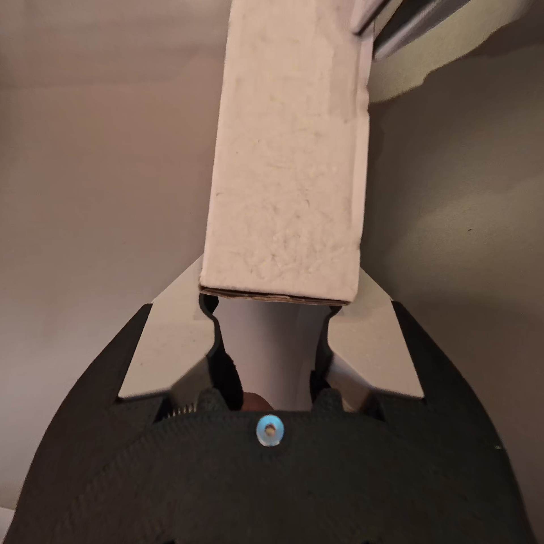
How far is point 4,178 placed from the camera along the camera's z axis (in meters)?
0.24

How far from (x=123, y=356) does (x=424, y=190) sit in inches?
8.27

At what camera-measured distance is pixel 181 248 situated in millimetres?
200

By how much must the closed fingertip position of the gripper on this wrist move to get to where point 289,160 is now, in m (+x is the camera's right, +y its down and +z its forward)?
(0.006, -0.022, -0.075)

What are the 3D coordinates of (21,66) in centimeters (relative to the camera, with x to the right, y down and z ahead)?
(-27.6, -22.7, 25.2)

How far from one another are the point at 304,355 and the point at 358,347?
110mm

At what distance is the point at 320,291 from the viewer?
0.07m

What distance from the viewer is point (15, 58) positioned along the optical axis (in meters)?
0.26

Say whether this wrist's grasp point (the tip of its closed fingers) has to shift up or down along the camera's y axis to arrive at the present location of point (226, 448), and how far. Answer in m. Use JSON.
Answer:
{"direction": "down", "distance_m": 0.051}

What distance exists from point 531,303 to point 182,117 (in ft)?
1.03

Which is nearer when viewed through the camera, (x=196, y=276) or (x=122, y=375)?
(x=122, y=375)

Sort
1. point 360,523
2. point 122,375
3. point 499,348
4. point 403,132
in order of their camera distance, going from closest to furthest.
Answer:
1. point 360,523
2. point 122,375
3. point 499,348
4. point 403,132

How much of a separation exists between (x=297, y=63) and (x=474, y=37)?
210mm

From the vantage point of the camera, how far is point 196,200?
0.20 m

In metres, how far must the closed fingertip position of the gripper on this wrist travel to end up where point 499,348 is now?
0.17

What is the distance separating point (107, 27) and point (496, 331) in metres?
0.45

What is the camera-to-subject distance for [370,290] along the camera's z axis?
0.10 metres

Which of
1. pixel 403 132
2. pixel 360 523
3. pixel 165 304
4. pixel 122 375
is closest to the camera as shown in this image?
pixel 360 523

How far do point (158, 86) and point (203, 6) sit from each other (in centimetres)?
8.9

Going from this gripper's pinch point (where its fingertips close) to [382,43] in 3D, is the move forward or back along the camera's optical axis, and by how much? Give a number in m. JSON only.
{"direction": "back", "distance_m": 0.070}

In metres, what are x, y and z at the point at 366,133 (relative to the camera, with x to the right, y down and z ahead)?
(0.033, -0.048, 0.080)

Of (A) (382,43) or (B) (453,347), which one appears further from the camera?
(B) (453,347)

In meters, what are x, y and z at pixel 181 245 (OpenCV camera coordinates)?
(-0.080, -0.023, 0.200)

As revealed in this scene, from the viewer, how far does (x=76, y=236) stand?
0.22 m

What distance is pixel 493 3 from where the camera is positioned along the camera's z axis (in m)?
0.18

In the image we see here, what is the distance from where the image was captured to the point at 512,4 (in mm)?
176

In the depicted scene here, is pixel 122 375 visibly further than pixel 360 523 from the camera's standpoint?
Yes
